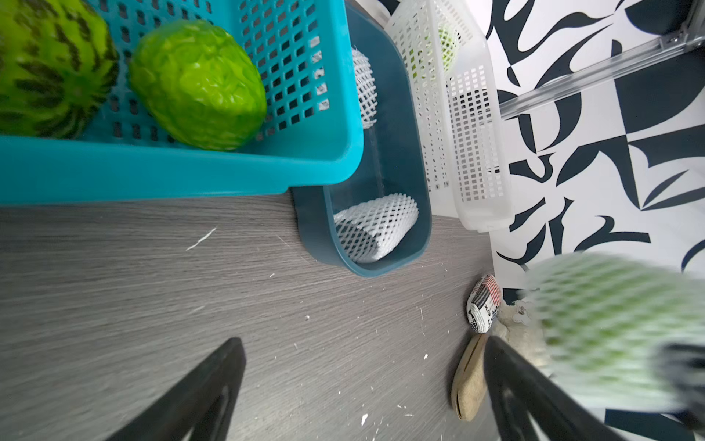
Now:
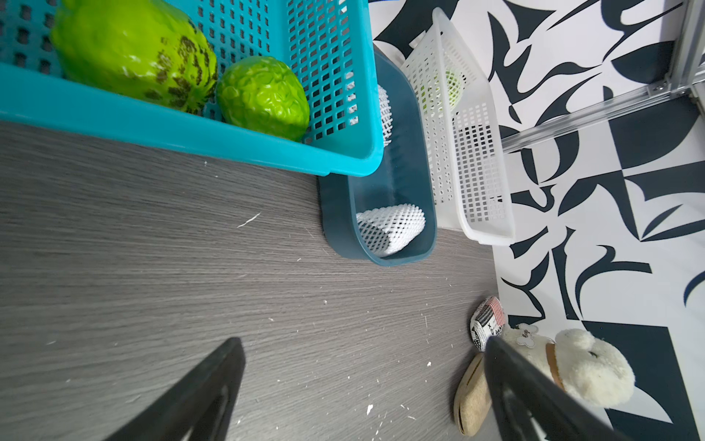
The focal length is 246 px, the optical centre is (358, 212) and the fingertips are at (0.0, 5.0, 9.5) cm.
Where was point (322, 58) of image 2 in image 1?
[279, 19]
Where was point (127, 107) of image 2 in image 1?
out of view
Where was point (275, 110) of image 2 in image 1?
[212, 99]
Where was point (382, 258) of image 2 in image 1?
[369, 267]
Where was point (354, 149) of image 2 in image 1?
[326, 143]
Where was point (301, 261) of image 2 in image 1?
[275, 276]
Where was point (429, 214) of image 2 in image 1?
[423, 203]
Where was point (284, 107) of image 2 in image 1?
[224, 94]
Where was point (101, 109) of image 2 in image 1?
out of view
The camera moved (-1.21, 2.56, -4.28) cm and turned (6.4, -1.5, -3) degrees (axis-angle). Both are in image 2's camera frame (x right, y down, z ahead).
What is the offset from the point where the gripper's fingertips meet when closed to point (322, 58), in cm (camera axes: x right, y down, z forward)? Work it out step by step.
Match in image 1: (279, 19)
Lens distortion: small
Corrected for the turn = (279, 19) rotated by (-6.4, 1.5, 3) degrees = (300, 58)
Disparity in x = 300 - 322 = -22 px
Pixels from centre = 300 - 358 = -58 px
Depth = (focal length * move right - pixels from centre * move ahead) / disparity = (246 * (-1.21) - (-58) * (-4.28)) / (-22) = (-297.66 - 248.24) / (-22) = -545.9 / (-22) = 24.8 cm
Right of the camera: about -3.7 cm
Down from the camera: about -14.5 cm
From the fingertips = (right, down, depth) - fingertips = (-3.7, -14.5, 24.8) - (0.0, 5.0, 9.5) = (-3.7, -19.5, 15.3) cm
Between the fingers? no
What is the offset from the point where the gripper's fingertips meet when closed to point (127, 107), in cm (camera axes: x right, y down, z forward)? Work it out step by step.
Match in image 1: out of view, so can't triangulate
Depth: about 9.4 cm
Right of the camera: about -8.8 cm
Down from the camera: about -3.7 cm
From the fingertips = (right, down, depth) - fingertips = (-8.8, -3.7, 9.4) - (0.0, 5.0, 9.5) = (-8.8, -8.7, -0.1) cm
Between the fingers? no
